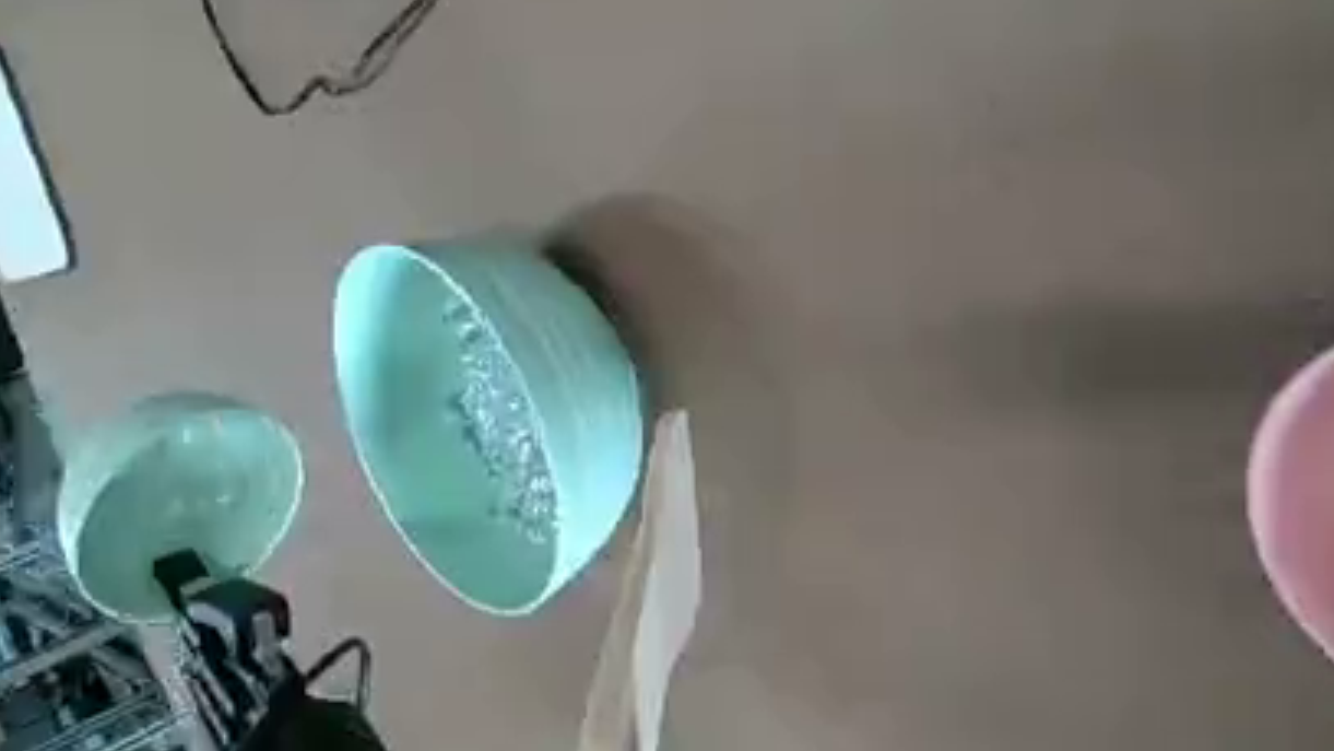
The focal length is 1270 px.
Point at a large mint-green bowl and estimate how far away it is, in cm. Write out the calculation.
Location: (401, 362)
Edge pixels: (488, 244), (488, 608)
Size in pixels = 608 - 244 = 364 px
Actual size ≈ 19.4 cm
Distance = focal length × actual size / size in pixels = 1270 × 19.4 / 364 = 67.7 cm
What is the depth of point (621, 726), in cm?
14.4
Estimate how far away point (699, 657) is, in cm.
71.3
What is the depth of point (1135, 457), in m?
0.460
